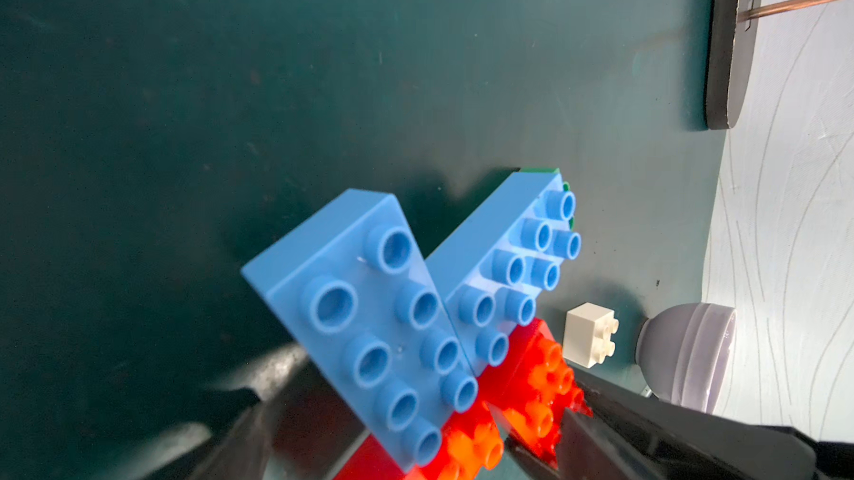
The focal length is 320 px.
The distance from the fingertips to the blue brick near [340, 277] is 59 mm.
